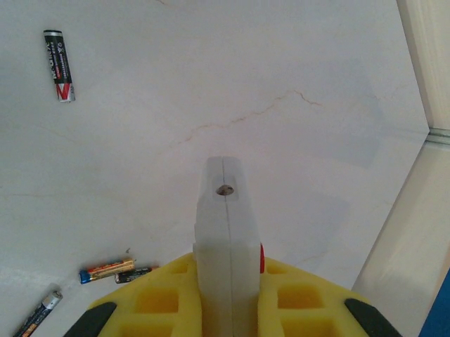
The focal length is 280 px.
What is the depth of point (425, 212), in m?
0.643
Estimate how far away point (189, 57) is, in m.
0.230
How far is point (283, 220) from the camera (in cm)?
37.4
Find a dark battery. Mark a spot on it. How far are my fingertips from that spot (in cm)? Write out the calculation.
Where the fingertips would meet: at (230, 270), depth ≈ 9.4 cm
Dark battery: at (57, 52), depth ≈ 17.0 cm
Ahead = object depth - fingertip depth = 17.0 - 9.4 = 7.6 cm
Right of the fingertips ≈ -10.6 cm
Down from the fingertips ≈ -10.7 cm
Distance = sqrt(ahead^2 + right^2 + down^2) = sqrt(7.6^2 + (-10.6)^2 + (-10.7)^2) = 16.9 cm
